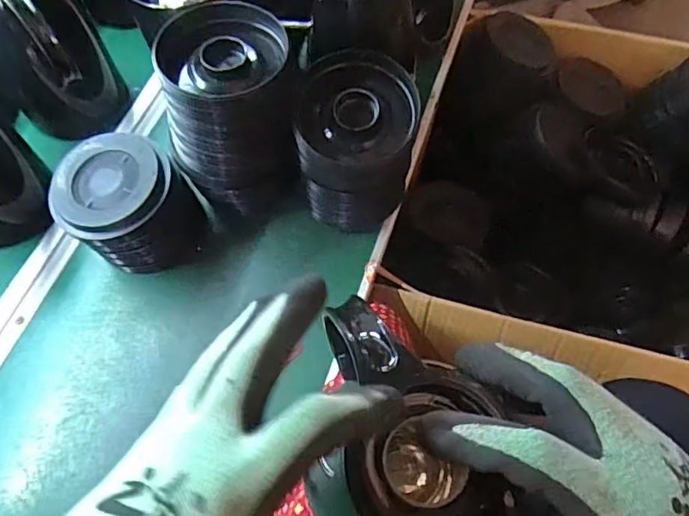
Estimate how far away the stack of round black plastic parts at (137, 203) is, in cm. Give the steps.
Endpoints: (71, 149), (183, 261)
Actual size ≈ 17.0 cm
Size in the image = sqrt((183 - 71)^2 + (261 - 149)^2) = 158 px
Focal length ≈ 540 px
Distance = focal length * actual size / size in the image = 540 * 17.0 / 158 = 58.1 cm
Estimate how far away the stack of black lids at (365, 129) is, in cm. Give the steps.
Endpoints: (357, 49), (357, 233)
Actual size ≈ 19.5 cm
Size in the image = 233 - 49 = 184 px
Distance = focal length * actual size / size in the image = 540 * 19.5 / 184 = 57.2 cm
